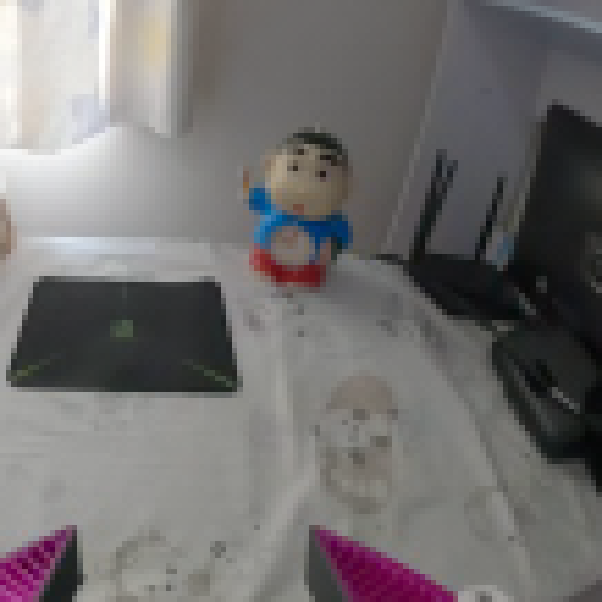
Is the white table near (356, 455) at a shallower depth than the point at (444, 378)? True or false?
true
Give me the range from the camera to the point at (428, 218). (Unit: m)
Maybe 0.81 m.
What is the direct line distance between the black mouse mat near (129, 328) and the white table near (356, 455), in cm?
About 30 cm.
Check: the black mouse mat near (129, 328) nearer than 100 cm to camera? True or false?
true
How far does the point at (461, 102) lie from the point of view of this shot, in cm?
The depth is 91 cm.
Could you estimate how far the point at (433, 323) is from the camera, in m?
Somewhere near 0.75 m.
